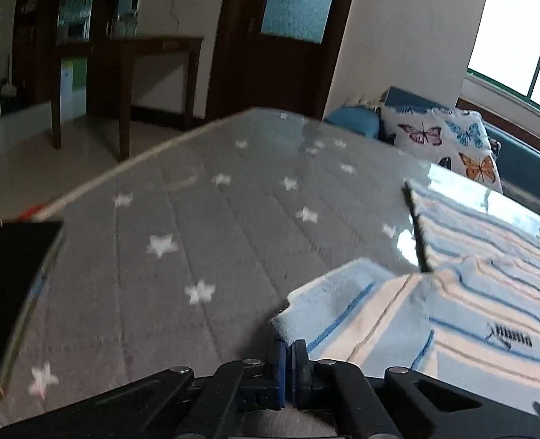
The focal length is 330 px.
**Please compare the point at <358, 42> and the point at <302, 134> and say which is nearer to the camera. Answer in JSON.**
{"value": "point at <302, 134>"}

**From the camera's viewpoint, is the point at <442, 231> closer in than the butterfly cushion? Answer in JSON.**
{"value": true}

**Where along the depth axis is the star-patterned bench at <196, 230>, counting from the camera? Use mm. Answer in JSON.**
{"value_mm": 283}

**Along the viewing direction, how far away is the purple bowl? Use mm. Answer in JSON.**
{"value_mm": null}

**Depth reading at the point at <82, 35>? Use mm. Answer in JSON.**
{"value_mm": 3153}

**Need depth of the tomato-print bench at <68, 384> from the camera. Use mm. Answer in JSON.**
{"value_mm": null}

